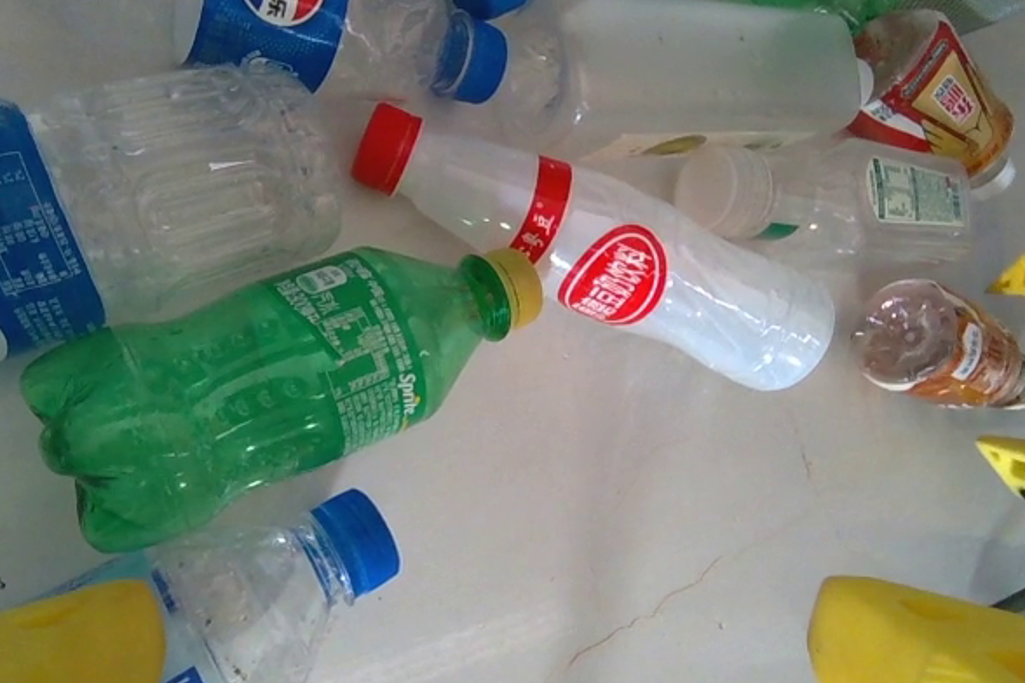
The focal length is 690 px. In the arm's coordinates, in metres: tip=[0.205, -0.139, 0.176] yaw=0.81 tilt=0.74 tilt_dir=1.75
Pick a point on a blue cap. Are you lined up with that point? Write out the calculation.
Blue cap: pixel (361, 542)
Where the gripper would land if lowered vertically: (280, 526)
Gap right in the picture ≈ 0.023 m
Gap up in the picture ≈ -0.005 m
Picture right, in the arm's axes = (cos(yaw), sin(yaw)) = (cos(0.81), sin(0.81)) = (0.689, 0.724)
Picture up, in the arm's axes = (-sin(yaw), cos(yaw)) = (-0.724, 0.689)
Move = gap right · picture right + gap up · picture up = 0.023 · (0.689, 0.724) + (-0.005) · (-0.724, 0.689) = (0.019, 0.013) m
Goal = tip + move = (0.205, -0.139) + (0.019, 0.013) = (0.224, -0.126) m
Length of the move = √(0.019² + 0.013²) = 0.023 m
Lined up (within 0.02 m)? 0.023 ≥ 0.02, so no
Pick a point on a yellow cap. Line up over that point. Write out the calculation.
Yellow cap: pixel (522, 288)
Where the gripper would land if lowered vertically: (280, 526)
Gap right in the picture ≈ 0.078 m
Gap up in the picture ≈ 0.078 m
Picture right, in the arm's axes = (cos(yaw), sin(yaw)) = (cos(0.81), sin(0.81)) = (0.689, 0.724)
Picture up, in the arm's axes = (-sin(yaw), cos(yaw)) = (-0.724, 0.689)
Move = gap right · picture right + gap up · picture up = 0.078 · (0.689, 0.724) + 0.078 · (-0.724, 0.689) = (-0.003, 0.110) m
Goal = tip + move = (0.205, -0.139) + (-0.003, 0.110) = (0.202, -0.029) m
Length of the move = √((-0.003)² + 0.110²) = 0.110 m
Lined up before moving (within 0.02 m)? 0.110 ≥ 0.02, so no
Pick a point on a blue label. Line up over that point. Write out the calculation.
Blue label: pixel (16, 218)
Where the gripper would land if lowered vertically: (280, 526)
Gap right in the picture ≈ -0.070 m
Gap up in the picture ≈ 0.077 m
Picture right, in the arm's axes = (cos(yaw), sin(yaw)) = (cos(0.81), sin(0.81)) = (0.689, 0.724)
Picture up, in the arm's axes = (-sin(yaw), cos(yaw)) = (-0.724, 0.689)
Move = gap right · picture right + gap up · picture up = -0.070 · (0.689, 0.724) + 0.077 · (-0.724, 0.689) = (-0.104, 0.002) m
Goal = tip + move = (0.205, -0.139) + (-0.104, 0.002) = (0.101, -0.137) m
Length of the move = √((-0.104)² + 0.002²) = 0.104 m
Lined up before moving (within 0.02 m)? 0.104 ≥ 0.02, so no
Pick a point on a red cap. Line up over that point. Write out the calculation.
Red cap: pixel (386, 148)
Where the gripper would land if lowered vertically: (280, 526)
Gap right in the picture ≈ 0.035 m
Gap up in the picture ≈ 0.129 m
Picture right, in the arm's axes = (cos(yaw), sin(yaw)) = (cos(0.81), sin(0.81)) = (0.689, 0.724)
Picture up, in the arm's axes = (-sin(yaw), cos(yaw)) = (-0.724, 0.689)
Move = gap right · picture right + gap up · picture up = 0.035 · (0.689, 0.724) + 0.129 · (-0.724, 0.689) = (-0.069, 0.114) m
Goal = tip + move = (0.205, -0.139) + (-0.069, 0.114) = (0.136, -0.025) m
Length of the move = √((-0.069)² + 0.114²) = 0.133 m
Lined up before moving (within 0.02 m)? 0.133 ≥ 0.02, so no
